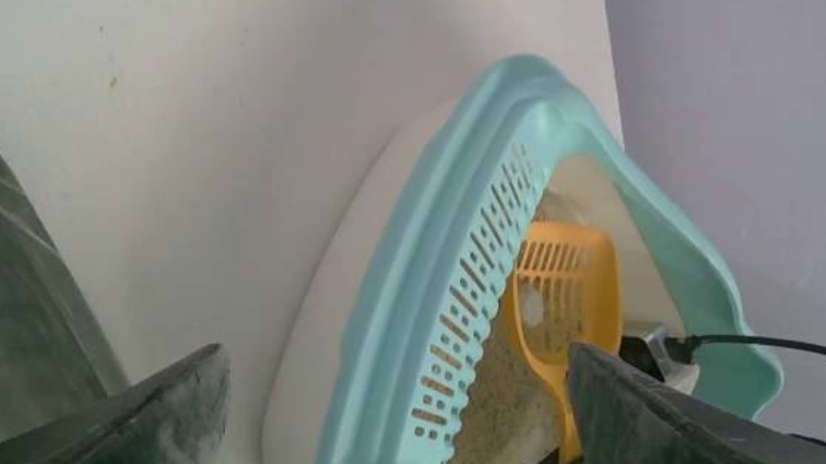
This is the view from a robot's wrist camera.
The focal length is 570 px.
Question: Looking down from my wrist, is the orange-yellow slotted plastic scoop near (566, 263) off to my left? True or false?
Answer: false

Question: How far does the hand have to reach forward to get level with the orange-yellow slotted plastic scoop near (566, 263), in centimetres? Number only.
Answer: 21.0

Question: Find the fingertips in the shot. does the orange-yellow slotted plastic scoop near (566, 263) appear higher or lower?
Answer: higher

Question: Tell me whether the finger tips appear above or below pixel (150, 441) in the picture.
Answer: above

